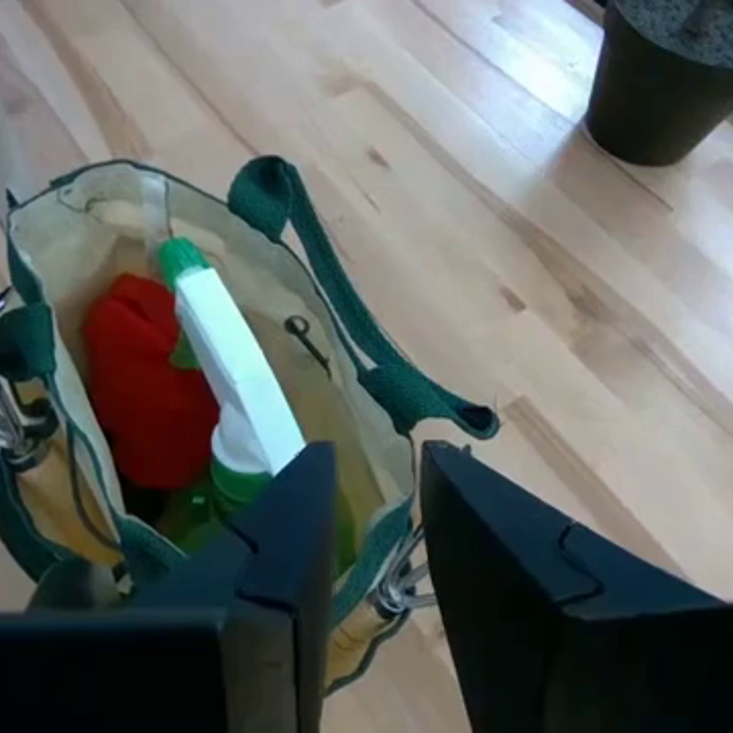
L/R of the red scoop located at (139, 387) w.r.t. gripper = left
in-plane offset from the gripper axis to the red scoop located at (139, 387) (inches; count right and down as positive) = -4, 2
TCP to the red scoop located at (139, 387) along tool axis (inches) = 7
